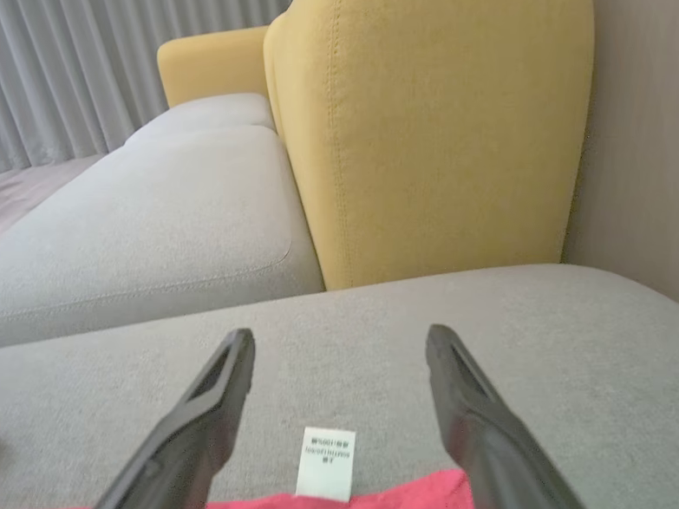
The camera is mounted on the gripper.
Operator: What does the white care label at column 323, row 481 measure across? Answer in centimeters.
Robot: Looks like 2.5 cm.
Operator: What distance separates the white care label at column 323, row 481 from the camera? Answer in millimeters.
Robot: I'd say 201 mm.
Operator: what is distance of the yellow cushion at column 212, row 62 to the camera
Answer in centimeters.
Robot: Around 243.8 cm.
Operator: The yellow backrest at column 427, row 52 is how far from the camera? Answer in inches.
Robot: The camera is 15.6 in from the yellow backrest at column 427, row 52.
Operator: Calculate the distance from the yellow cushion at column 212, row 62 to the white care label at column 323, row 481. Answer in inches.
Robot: Around 109.3 in.
